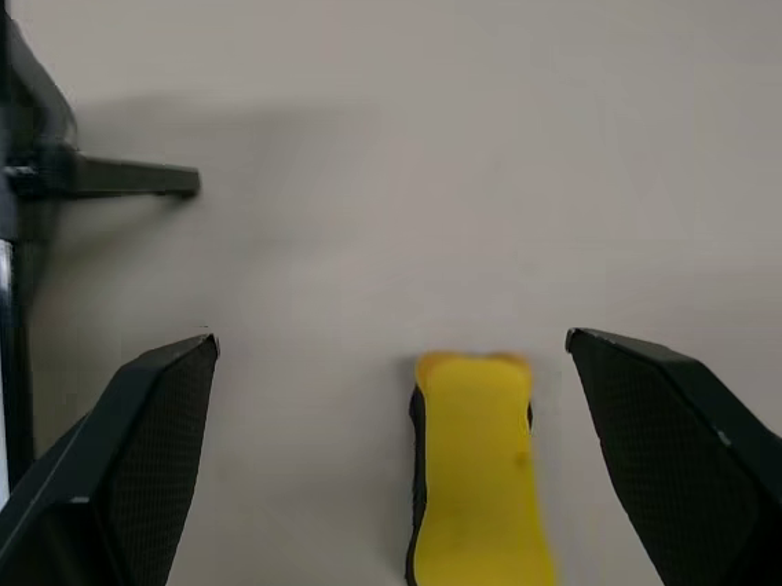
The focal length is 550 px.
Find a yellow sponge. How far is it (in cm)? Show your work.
Location: (477, 546)
Opposite edges: (414, 482), (534, 485)
Size in pixels = sqrt((534 - 414)**2 + (485 - 482)**2) = 120 px
Actual size ~ 3.7 cm
Distance from the camera = focal length * actual size / size in pixels = 550 * 3.7 / 120 = 17.0 cm
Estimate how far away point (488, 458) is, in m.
0.171
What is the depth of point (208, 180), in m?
0.241
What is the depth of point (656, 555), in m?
0.077
